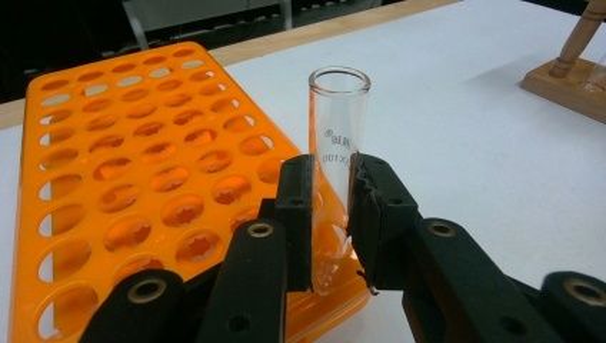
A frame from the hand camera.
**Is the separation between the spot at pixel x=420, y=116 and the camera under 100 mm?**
no

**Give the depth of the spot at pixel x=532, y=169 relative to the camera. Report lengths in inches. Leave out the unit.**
8.3

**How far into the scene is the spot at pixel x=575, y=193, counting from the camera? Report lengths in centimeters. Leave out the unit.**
19.6

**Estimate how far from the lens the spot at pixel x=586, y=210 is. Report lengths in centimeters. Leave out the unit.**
18.6

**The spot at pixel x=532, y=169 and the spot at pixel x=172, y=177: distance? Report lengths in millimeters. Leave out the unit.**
229

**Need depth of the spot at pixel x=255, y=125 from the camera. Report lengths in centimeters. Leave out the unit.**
17.6

